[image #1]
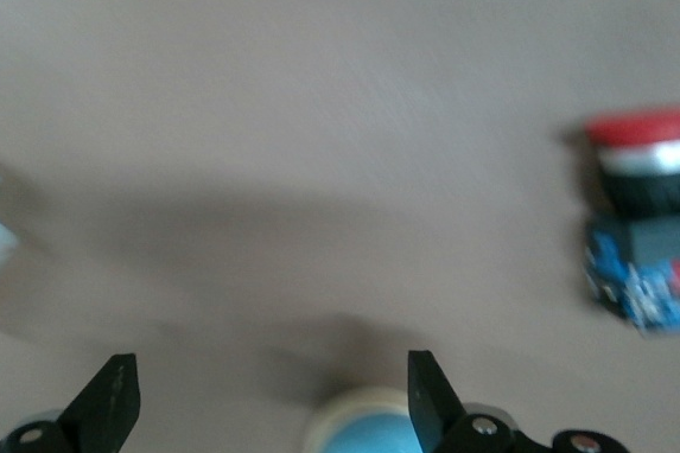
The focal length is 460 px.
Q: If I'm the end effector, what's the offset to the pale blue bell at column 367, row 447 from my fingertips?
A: Right by 3.6 cm; down by 4.1 cm; forward by 1.0 cm.
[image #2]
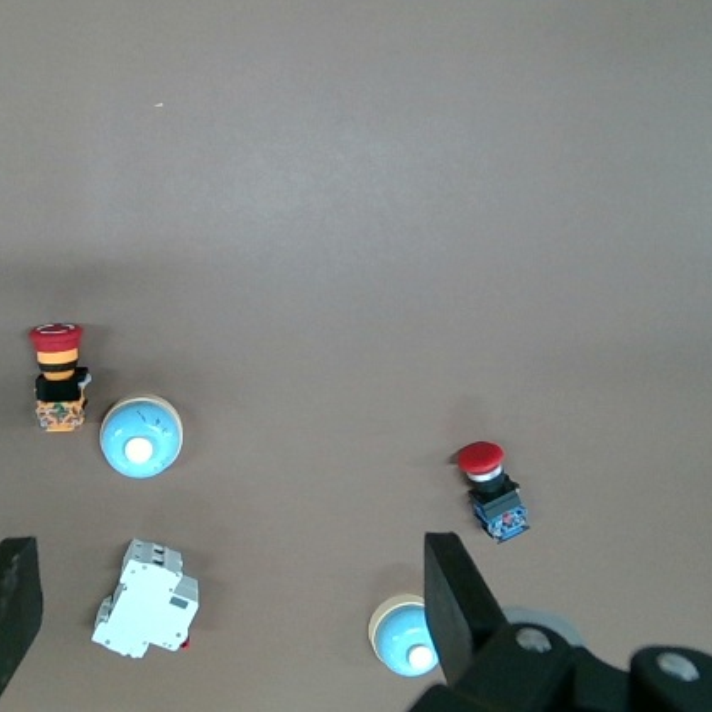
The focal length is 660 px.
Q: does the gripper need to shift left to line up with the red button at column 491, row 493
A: No.
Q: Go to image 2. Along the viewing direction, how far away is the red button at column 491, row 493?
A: 54.8 cm.
